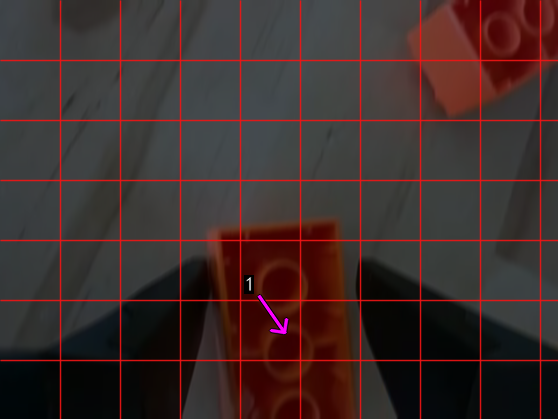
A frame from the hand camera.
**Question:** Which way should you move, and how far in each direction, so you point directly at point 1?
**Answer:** left 0.2 cm, then down 0.5 cm

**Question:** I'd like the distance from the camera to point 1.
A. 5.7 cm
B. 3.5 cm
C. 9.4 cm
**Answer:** C

